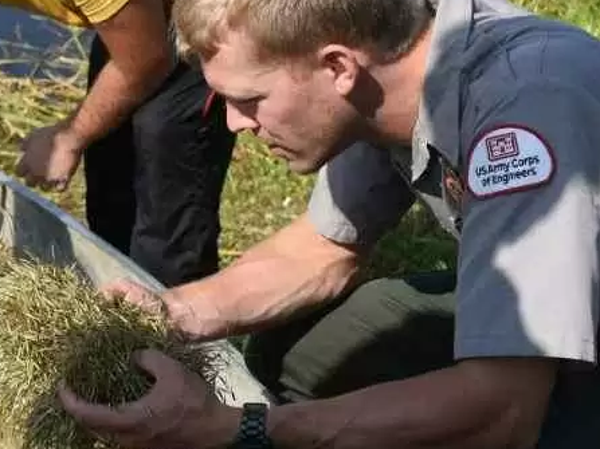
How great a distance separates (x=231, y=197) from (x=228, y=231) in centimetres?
31

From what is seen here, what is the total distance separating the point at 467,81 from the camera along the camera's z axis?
2952mm

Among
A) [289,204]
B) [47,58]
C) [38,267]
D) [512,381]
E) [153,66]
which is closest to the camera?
[512,381]

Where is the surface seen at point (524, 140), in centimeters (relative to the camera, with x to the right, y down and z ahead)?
(41, -15, 278)

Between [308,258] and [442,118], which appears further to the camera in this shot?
[308,258]

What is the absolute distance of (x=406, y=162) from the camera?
3.29 meters

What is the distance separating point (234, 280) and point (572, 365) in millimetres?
913

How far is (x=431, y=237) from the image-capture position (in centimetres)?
583

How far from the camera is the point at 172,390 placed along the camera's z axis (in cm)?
292

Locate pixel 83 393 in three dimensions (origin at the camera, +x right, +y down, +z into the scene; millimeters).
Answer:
(-433, 338, 3072)

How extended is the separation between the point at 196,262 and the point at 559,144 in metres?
2.26

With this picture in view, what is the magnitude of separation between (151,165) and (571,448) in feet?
6.57

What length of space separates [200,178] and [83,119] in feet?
1.55

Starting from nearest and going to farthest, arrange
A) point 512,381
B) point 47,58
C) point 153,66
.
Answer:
point 512,381, point 153,66, point 47,58

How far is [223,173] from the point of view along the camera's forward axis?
4.88 meters

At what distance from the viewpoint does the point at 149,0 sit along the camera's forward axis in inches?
165

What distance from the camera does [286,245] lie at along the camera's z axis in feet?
12.5

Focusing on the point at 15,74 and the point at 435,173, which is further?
the point at 15,74

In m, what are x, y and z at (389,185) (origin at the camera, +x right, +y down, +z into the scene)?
(0.21, -0.09, 3.64)

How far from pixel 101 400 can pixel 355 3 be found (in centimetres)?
94

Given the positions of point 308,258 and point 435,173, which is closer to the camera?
point 435,173

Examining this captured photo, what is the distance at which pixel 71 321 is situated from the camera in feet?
10.4

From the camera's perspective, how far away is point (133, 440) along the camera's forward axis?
292cm
